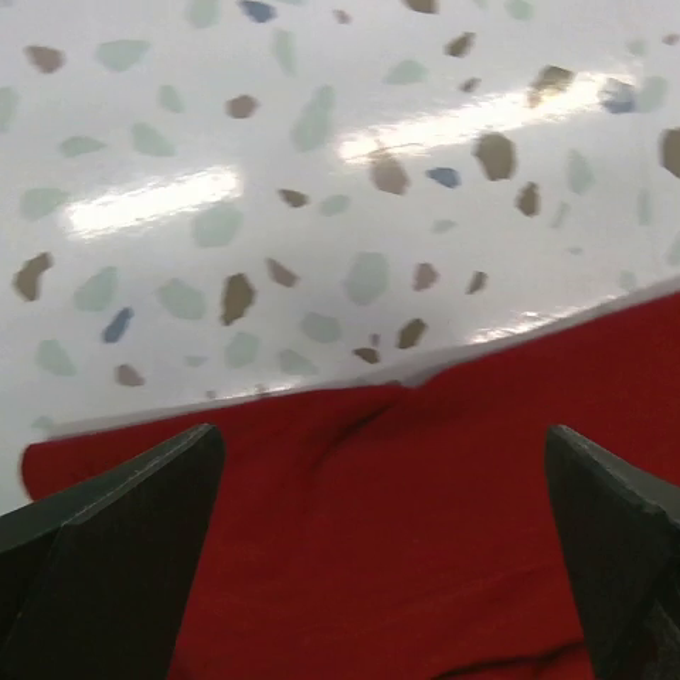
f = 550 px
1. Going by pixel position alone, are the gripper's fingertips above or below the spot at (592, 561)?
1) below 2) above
2) above
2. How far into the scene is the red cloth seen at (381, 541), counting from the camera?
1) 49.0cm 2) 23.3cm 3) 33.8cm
2) 23.3cm
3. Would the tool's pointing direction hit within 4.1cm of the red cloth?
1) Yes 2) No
2) No
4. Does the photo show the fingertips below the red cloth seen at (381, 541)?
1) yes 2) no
2) no
